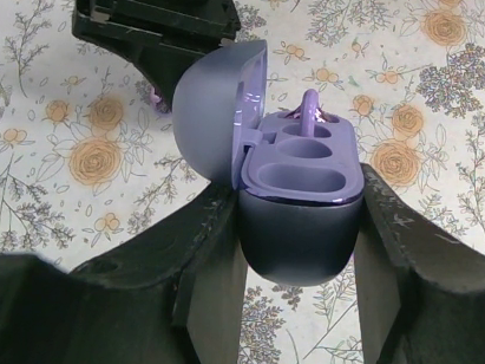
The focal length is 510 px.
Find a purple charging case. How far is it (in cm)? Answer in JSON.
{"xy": [282, 155], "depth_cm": 11.6}
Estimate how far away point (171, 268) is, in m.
0.072
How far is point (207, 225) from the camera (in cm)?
9.4
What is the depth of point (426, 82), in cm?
44.9
